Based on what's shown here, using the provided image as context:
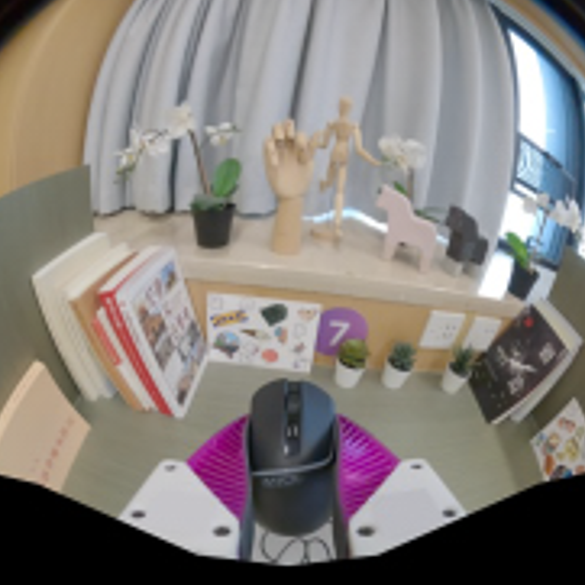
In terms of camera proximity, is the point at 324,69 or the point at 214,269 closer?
the point at 214,269

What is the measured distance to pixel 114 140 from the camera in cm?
60.1

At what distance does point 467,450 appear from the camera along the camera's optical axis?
1.289 feet

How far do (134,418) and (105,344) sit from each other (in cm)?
15.3

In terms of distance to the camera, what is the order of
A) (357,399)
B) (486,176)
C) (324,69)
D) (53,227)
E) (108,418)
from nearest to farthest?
(53,227) < (108,418) < (357,399) < (324,69) < (486,176)

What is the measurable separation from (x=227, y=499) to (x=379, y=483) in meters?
0.054

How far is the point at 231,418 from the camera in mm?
437

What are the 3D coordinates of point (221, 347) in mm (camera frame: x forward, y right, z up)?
(539, -140, -107)

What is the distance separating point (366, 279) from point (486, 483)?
17.89 inches

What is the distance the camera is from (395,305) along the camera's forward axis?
0.504 meters

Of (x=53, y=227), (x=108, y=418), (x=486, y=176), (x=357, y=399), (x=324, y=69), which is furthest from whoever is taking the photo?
(x=486, y=176)

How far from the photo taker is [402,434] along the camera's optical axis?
43.3 cm

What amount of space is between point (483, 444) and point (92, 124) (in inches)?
49.88

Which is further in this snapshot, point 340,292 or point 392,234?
point 392,234

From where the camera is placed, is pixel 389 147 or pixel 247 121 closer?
pixel 389 147

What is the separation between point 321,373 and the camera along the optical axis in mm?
556

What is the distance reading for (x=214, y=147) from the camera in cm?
69.6

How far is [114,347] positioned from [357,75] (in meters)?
0.864

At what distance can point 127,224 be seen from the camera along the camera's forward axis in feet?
2.117

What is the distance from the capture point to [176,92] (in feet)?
1.709

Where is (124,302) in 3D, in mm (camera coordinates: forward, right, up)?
(308, -209, -9)

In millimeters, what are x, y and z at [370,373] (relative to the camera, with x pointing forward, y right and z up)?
(570, 166, -170)

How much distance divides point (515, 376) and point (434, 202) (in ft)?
1.867
